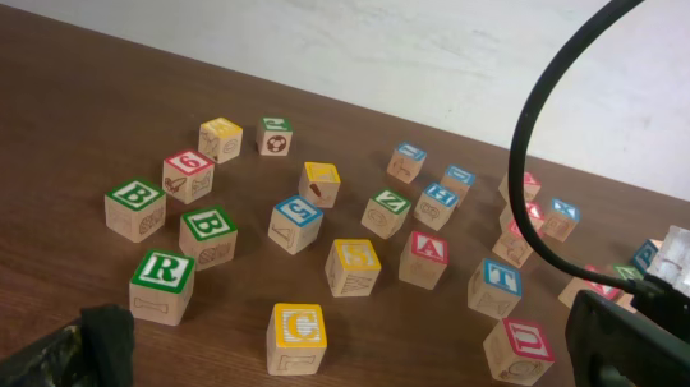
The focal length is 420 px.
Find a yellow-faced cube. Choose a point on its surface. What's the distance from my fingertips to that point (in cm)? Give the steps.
Where the fingertips would meet: pixel (333, 323), depth ≈ 9.5 cm
Yellow-faced cube: pixel (295, 331), depth ≈ 24.0 cm
Forward = object depth - fingertip depth = 24.0 - 9.5 = 14.5 cm
Right of the fingertips ≈ -2.3 cm
Down from the fingertips ≈ 5.6 cm
Distance = sqrt(forward^2 + right^2 + down^2) = sqrt(14.5^2 + (-2.3)^2 + 5.6^2) = 15.7 cm
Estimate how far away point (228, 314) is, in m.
0.272
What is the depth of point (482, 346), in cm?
30.5
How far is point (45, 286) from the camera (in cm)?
25.4
